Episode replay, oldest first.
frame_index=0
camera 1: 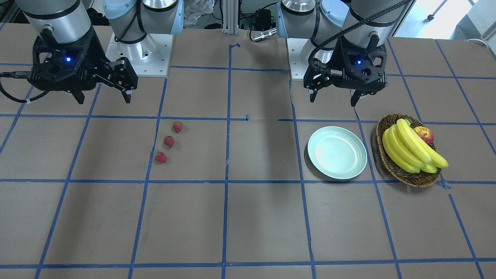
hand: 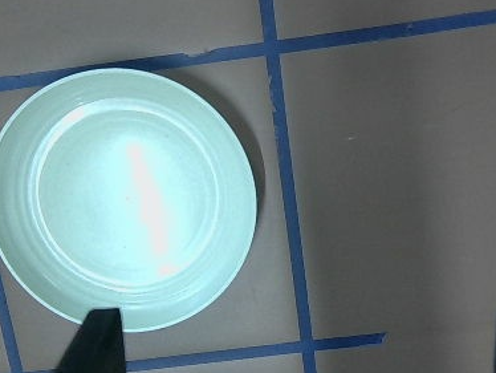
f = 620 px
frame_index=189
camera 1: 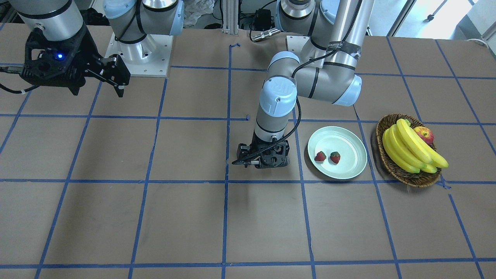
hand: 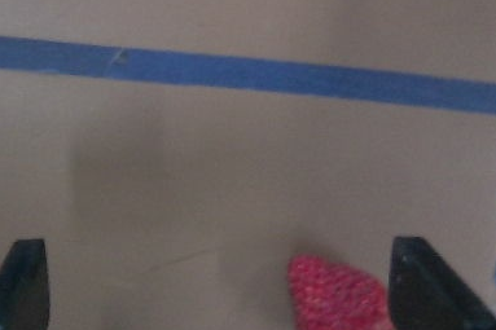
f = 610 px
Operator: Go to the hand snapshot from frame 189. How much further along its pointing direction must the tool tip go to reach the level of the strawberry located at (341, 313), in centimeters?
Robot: 1.3 centimeters
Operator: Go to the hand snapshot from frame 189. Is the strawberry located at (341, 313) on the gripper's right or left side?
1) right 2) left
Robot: 1
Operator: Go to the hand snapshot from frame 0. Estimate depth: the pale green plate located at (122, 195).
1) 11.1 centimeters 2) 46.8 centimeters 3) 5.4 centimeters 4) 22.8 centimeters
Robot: 2
